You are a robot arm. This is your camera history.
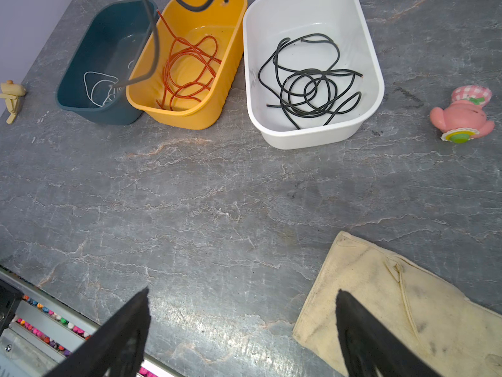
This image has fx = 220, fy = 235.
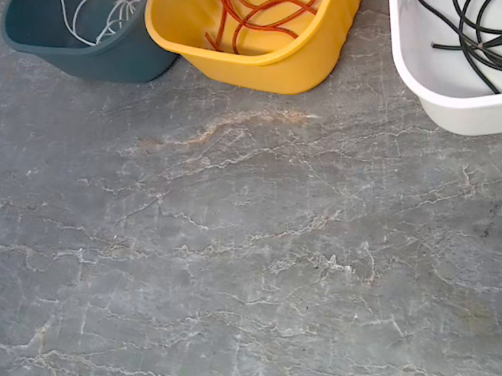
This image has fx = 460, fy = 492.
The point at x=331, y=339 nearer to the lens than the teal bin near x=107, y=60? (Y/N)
Y

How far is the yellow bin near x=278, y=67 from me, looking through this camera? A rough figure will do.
Relative to the camera, the yellow bin near x=278, y=67 sits at a depth of 34 centimeters.

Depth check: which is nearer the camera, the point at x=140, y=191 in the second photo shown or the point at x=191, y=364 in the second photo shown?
Of the point at x=140, y=191 in the second photo shown and the point at x=191, y=364 in the second photo shown, the camera is closer to the point at x=191, y=364 in the second photo shown.

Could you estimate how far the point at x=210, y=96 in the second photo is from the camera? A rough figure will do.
In camera coordinates, the point at x=210, y=96 in the second photo has a depth of 44 centimeters.

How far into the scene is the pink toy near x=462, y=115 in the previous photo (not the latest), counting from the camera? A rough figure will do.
From the lens, the pink toy near x=462, y=115 in the previous photo (not the latest) is about 26 centimeters away.

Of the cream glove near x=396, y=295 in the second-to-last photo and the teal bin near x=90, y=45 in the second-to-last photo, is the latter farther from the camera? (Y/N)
Y

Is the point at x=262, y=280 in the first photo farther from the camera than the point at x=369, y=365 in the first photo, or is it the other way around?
Comparing how far the point at x=262, y=280 in the first photo and the point at x=369, y=365 in the first photo are from the camera, the farther is the point at x=262, y=280 in the first photo.

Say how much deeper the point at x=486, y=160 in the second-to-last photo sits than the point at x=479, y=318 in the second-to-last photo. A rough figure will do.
Relative to the point at x=479, y=318 in the second-to-last photo, the point at x=486, y=160 in the second-to-last photo is further back by 5 centimeters.

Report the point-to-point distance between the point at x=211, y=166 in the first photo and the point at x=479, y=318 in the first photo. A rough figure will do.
The 3D distance between the point at x=211, y=166 in the first photo and the point at x=479, y=318 in the first photo comes to 35 centimeters.

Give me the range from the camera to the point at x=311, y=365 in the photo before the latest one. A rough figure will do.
From where the picture was taken, the point at x=311, y=365 in the photo before the latest one is about 25 centimeters away.

